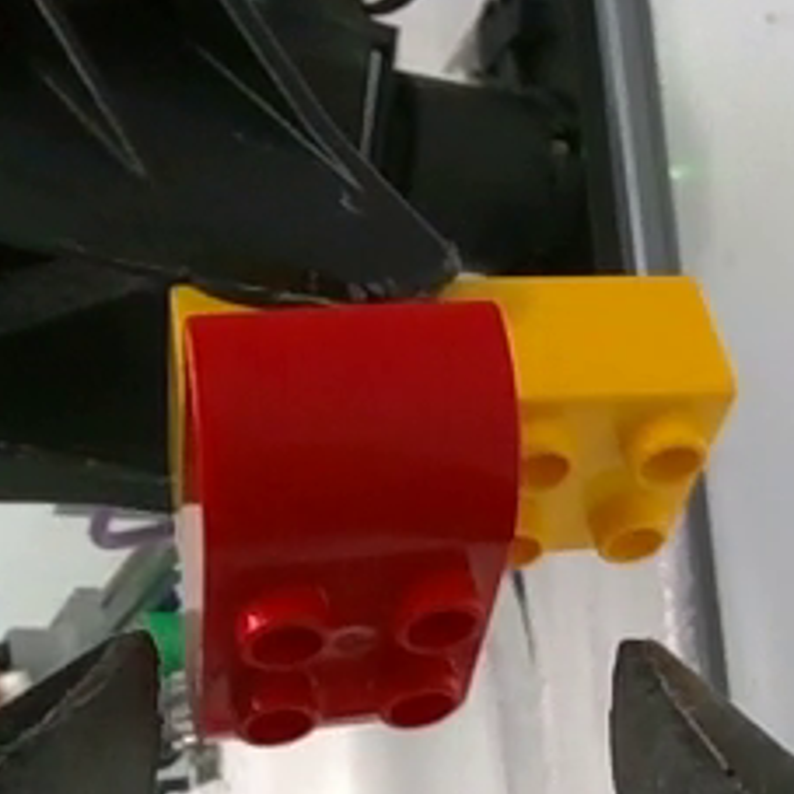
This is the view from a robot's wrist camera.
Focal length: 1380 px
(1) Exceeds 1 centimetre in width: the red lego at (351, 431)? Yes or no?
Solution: Yes
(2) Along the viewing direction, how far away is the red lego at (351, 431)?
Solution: About 13.0 centimetres
